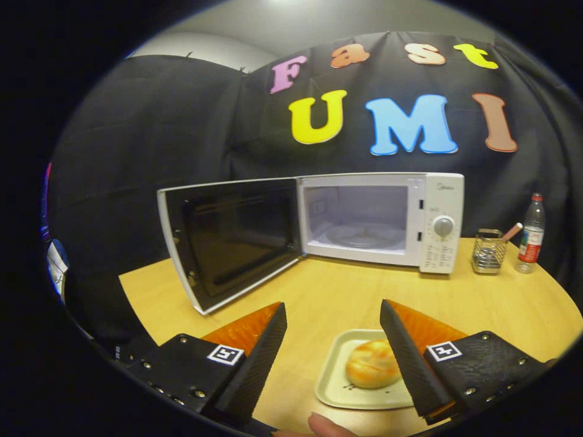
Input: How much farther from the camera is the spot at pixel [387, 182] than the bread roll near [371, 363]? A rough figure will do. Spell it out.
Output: Twenty-three centimetres.
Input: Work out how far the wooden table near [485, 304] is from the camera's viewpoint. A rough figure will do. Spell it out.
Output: Eighteen centimetres.
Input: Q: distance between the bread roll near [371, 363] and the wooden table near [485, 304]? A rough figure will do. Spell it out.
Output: Twenty-six centimetres.
